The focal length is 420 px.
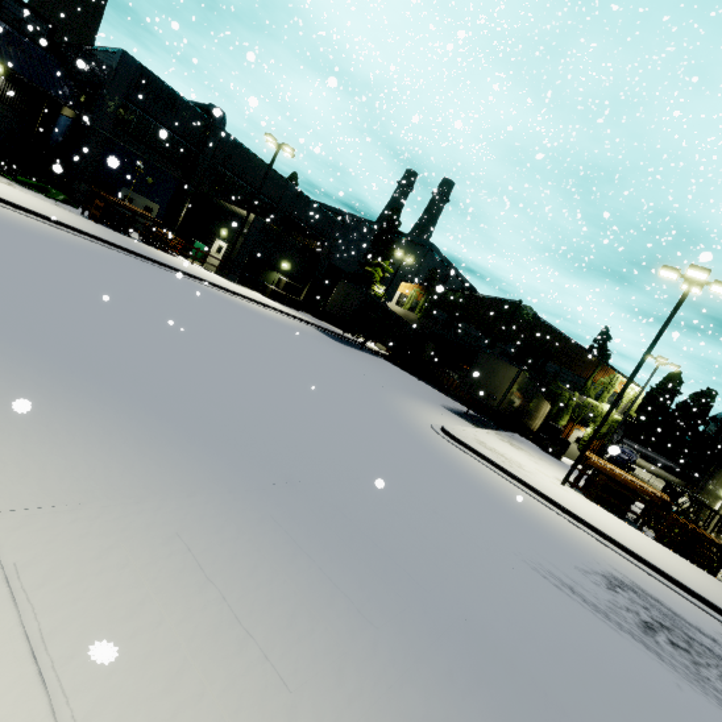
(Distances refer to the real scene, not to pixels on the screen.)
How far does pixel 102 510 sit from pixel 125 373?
3.85 metres

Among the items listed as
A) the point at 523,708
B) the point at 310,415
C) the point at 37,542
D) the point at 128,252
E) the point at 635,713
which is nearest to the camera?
the point at 37,542

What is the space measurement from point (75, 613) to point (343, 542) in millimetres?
3373

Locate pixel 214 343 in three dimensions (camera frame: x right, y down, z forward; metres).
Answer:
(-4.39, -0.51, 12.37)

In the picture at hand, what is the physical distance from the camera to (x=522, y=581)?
750 centimetres

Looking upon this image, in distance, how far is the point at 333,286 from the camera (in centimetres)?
3918

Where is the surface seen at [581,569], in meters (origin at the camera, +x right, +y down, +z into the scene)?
(5.06, 4.83, 9.83)

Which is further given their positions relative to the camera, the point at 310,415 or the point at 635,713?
the point at 310,415

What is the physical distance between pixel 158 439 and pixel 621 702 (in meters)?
7.01

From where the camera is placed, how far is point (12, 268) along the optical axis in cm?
949

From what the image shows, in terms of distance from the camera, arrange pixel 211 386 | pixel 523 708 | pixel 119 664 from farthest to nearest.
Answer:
pixel 211 386
pixel 523 708
pixel 119 664

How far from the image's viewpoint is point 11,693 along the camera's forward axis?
2237mm

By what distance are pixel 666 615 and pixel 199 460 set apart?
10960mm

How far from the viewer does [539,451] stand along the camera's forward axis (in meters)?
26.9

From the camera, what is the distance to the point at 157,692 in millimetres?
2722

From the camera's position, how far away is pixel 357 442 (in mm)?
10332

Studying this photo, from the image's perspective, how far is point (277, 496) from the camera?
594 centimetres

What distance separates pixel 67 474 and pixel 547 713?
5.69 m

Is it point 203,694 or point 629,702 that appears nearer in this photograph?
point 203,694

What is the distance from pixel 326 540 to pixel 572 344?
36.7 m

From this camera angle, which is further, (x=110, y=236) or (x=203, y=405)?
(x=110, y=236)

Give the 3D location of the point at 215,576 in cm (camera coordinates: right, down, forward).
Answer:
(-140, 208, 394)

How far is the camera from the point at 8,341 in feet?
20.2
